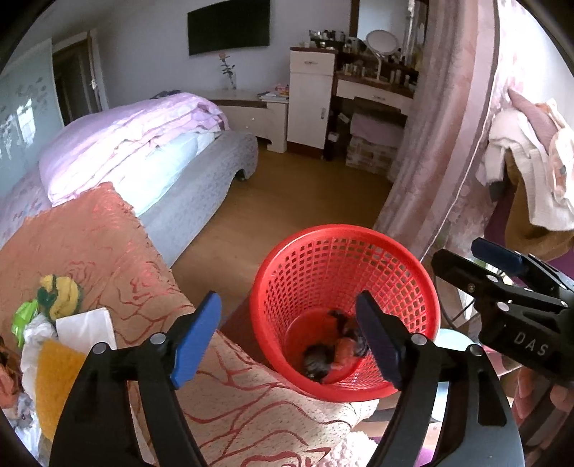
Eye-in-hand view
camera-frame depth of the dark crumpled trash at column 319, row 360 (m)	0.292
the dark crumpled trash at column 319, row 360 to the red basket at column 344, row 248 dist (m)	0.171
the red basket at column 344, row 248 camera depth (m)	0.290
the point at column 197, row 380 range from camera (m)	0.113
